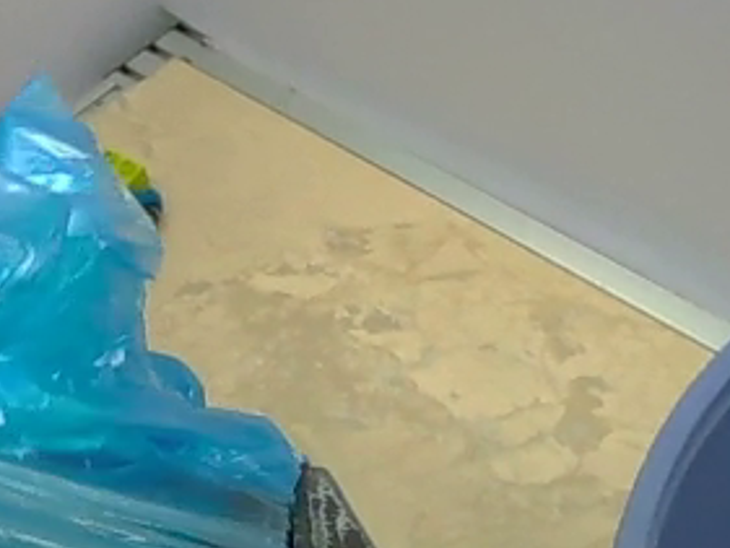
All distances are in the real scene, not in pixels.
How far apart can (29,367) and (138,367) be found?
0.01 meters

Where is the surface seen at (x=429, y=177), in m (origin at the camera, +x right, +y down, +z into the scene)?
(0.040, -0.060, 0.661)

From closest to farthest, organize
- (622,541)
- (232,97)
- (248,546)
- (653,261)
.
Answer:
(248,546) < (622,541) < (653,261) < (232,97)

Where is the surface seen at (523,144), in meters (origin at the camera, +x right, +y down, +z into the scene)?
(0.093, -0.076, 0.622)

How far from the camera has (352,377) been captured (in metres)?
0.56

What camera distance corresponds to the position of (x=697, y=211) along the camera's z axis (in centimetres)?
56.4

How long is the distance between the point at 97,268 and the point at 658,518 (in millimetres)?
132

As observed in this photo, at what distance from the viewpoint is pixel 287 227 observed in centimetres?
64.0

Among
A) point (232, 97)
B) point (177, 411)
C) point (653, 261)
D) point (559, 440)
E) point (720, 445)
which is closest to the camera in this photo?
point (177, 411)

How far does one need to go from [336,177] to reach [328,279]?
0.08m

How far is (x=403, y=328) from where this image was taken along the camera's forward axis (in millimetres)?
584

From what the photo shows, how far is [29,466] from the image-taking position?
12.1 centimetres

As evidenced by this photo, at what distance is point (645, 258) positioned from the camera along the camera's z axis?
0.60m

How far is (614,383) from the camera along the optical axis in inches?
21.75

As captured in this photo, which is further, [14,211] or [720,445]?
[720,445]

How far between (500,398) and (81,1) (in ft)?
1.41

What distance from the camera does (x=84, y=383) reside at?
0.13m

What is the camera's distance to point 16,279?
0.424ft

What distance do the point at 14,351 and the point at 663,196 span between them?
1.624ft

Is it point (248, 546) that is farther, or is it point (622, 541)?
point (622, 541)

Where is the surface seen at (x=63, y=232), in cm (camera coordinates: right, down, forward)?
(-4.0, -0.5, 13.4)

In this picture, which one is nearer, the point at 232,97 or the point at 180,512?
the point at 180,512
